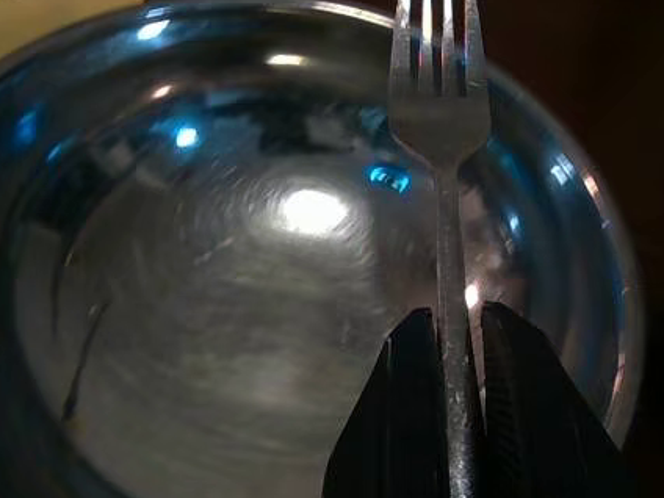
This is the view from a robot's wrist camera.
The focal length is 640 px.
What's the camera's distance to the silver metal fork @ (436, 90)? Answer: 15.5 cm
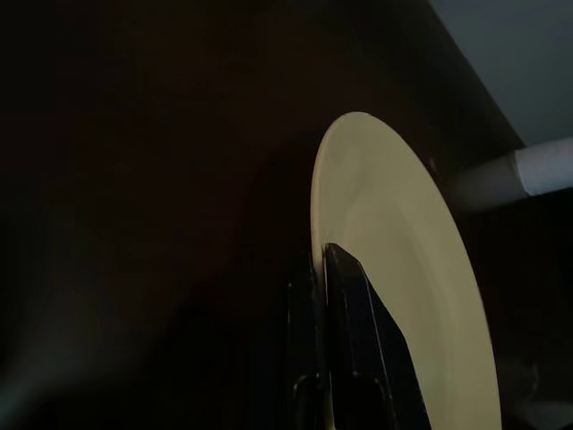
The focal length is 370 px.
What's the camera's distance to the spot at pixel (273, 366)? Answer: 6.7 cm
